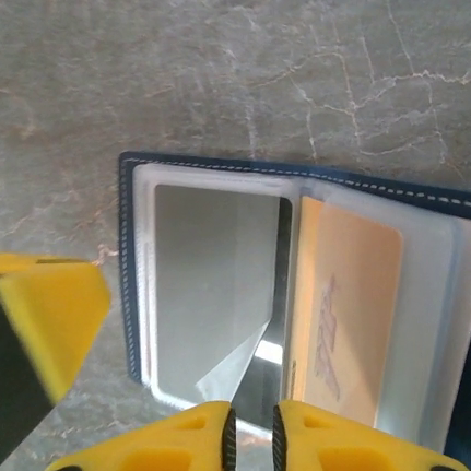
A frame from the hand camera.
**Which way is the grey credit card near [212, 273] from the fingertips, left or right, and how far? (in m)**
0.016 left

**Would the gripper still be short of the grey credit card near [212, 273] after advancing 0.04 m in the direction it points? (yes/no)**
yes

